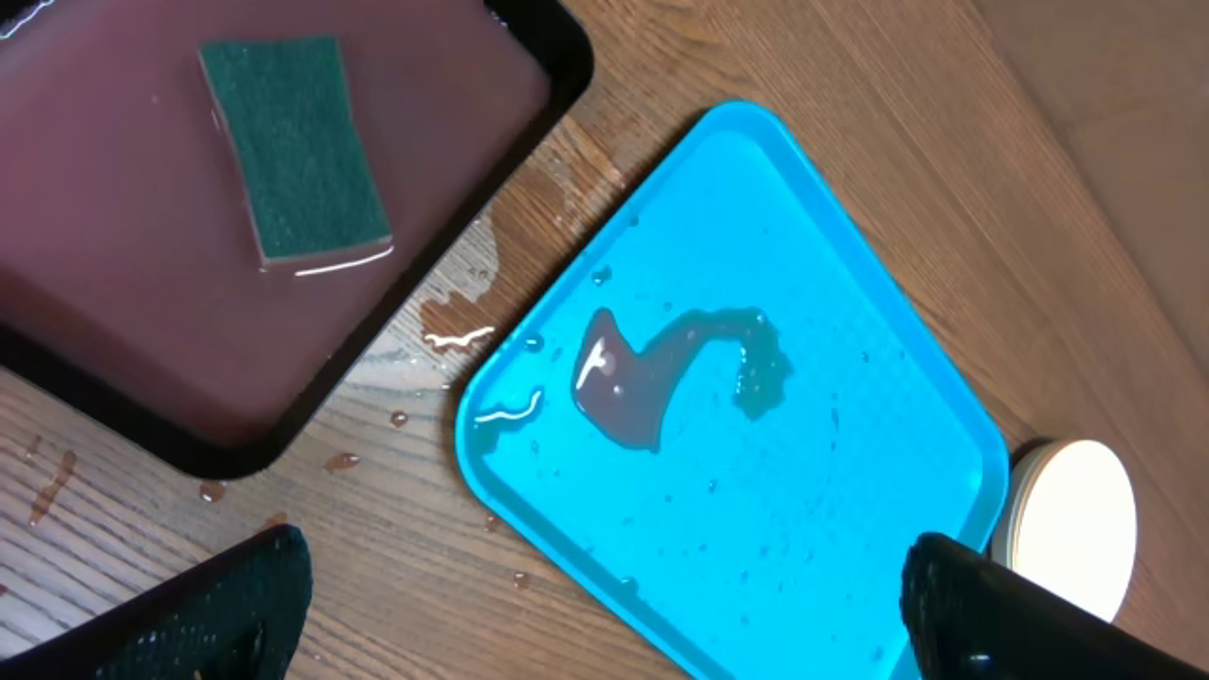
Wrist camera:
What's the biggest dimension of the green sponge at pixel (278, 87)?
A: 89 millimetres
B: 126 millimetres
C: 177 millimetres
A

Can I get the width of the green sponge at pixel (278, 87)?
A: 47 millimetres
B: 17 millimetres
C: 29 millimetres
A

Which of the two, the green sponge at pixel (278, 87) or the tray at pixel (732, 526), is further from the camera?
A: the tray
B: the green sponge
A

